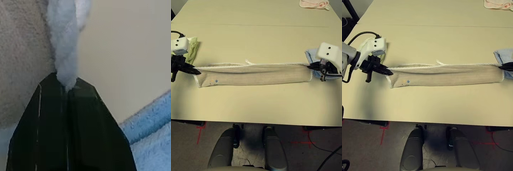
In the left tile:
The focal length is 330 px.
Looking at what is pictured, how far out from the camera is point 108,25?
7.00 inches

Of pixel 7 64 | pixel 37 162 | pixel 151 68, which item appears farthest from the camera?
pixel 151 68

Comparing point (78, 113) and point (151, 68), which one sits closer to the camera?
point (78, 113)

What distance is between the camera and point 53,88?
4.49 inches

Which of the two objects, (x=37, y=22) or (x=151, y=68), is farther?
(x=151, y=68)

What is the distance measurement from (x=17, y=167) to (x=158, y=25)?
0.139 metres

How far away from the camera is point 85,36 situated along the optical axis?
0.560ft

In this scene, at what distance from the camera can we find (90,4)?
0.149m

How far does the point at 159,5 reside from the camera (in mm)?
196

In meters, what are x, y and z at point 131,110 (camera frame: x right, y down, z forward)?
(0.025, 0.013, 0.188)

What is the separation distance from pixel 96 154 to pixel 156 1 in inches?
5.18

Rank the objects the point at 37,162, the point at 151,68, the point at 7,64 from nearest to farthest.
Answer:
1. the point at 37,162
2. the point at 7,64
3. the point at 151,68

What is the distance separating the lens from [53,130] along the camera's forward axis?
0.309 feet

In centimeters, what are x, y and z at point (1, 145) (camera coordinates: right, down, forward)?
(-3.6, 2.6, 14.2)

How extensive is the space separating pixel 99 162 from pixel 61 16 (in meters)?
0.066

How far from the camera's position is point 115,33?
18.0 cm

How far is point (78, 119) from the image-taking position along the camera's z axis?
0.324 ft

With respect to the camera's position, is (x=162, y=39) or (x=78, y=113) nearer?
(x=78, y=113)

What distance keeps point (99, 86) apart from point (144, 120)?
0.091 feet

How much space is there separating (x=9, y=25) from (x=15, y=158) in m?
0.063

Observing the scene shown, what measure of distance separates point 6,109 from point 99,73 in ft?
0.200

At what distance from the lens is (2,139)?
139 millimetres

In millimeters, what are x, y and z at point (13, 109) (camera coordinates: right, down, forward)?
(-30, 10, 134)
